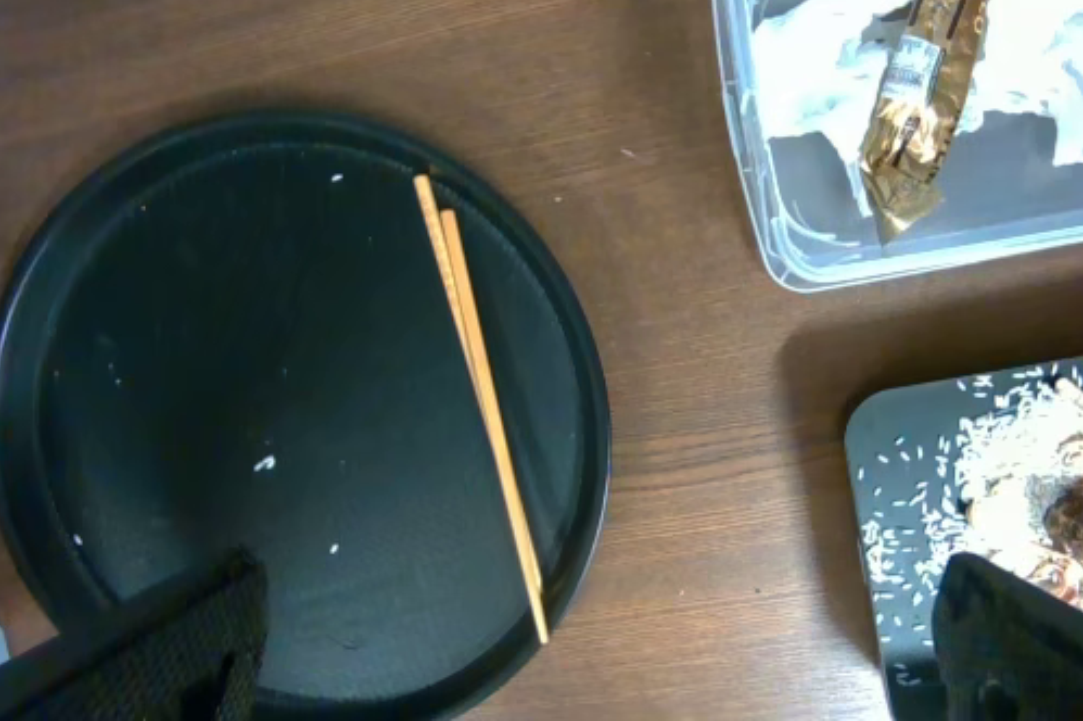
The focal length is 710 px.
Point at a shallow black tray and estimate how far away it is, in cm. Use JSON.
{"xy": [224, 333], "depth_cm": 40.7}
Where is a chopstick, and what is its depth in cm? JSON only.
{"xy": [441, 222], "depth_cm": 38.8}
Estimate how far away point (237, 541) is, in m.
0.41
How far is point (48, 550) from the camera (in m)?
0.42
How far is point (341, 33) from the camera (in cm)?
39.7
